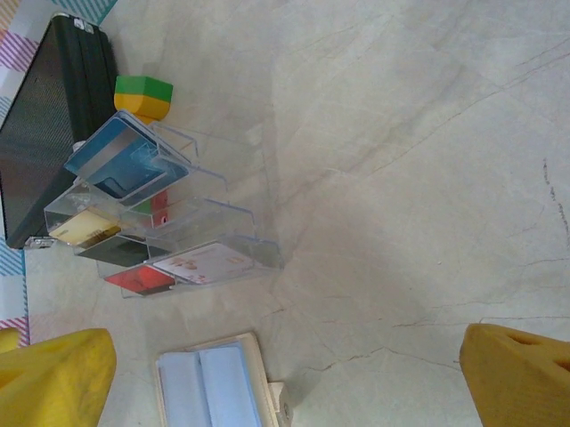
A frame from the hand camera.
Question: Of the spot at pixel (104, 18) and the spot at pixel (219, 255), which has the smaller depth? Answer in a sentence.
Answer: For the spot at pixel (104, 18) versus the spot at pixel (219, 255), closer to the camera is the spot at pixel (219, 255).

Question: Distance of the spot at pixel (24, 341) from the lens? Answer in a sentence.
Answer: Seen from the camera, the spot at pixel (24, 341) lies at a depth of 27.6 inches.

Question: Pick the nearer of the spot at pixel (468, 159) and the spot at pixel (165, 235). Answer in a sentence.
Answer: Of the spot at pixel (468, 159) and the spot at pixel (165, 235), nearest the camera position is the spot at pixel (468, 159).

